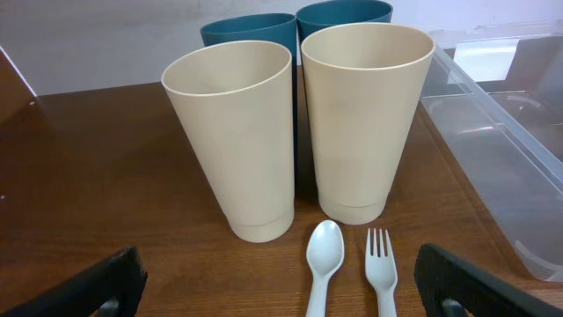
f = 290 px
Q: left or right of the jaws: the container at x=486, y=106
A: Right, no doubt.
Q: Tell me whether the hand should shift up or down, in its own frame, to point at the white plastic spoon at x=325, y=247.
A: It's down in the gripper's frame.
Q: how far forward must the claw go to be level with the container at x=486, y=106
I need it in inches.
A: Looks like 6.2 in.
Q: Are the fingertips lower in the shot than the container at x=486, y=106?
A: Yes.
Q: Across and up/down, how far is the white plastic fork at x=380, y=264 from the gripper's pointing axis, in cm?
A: Move 8.5 cm right and 11.7 cm down.
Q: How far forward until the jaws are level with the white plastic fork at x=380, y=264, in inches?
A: About 4.3 in, forward only.
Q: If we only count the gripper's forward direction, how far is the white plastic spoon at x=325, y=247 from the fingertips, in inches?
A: The white plastic spoon at x=325, y=247: 5.0 in.
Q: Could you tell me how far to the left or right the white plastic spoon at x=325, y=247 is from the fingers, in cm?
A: My estimate is 4.0 cm right.
